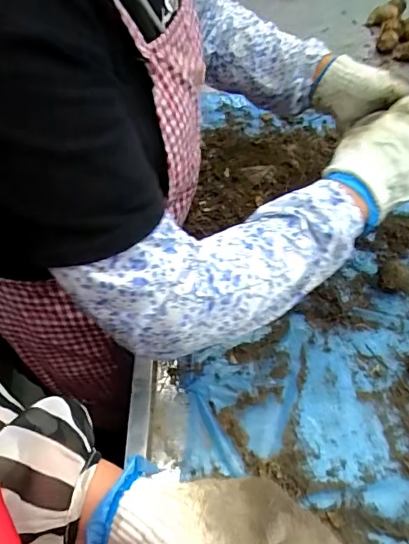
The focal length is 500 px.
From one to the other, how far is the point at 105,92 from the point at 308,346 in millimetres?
360

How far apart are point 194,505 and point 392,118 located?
37.7cm

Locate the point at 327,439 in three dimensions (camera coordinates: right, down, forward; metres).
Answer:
(0.120, 0.164, 0.491)

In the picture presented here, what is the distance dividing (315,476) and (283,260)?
213mm

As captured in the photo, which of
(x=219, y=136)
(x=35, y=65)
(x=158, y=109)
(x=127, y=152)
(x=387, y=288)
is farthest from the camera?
(x=219, y=136)

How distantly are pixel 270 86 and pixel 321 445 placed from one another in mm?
421

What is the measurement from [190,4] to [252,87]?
16.8 centimetres

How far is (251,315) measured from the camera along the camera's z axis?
40.9 cm

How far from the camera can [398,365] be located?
539 mm

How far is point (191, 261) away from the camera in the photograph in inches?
14.76

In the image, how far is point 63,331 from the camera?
54.1 cm

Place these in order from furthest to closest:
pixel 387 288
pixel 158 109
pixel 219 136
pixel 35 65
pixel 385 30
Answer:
pixel 385 30
pixel 219 136
pixel 387 288
pixel 158 109
pixel 35 65

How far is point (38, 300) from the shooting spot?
1.689 ft

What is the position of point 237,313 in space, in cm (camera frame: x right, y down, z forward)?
(2.6, 3.3, 39.9)

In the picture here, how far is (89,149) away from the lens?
30.7 cm

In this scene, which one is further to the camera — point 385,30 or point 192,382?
point 385,30

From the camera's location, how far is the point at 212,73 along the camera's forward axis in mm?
657

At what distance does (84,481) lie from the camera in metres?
0.292

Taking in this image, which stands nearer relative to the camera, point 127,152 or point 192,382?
point 127,152

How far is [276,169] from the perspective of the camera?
667 millimetres

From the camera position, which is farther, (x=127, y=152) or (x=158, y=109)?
(x=158, y=109)

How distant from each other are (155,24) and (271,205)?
7.34 inches

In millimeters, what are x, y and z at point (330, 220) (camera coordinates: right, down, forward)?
(106, -44, 425)
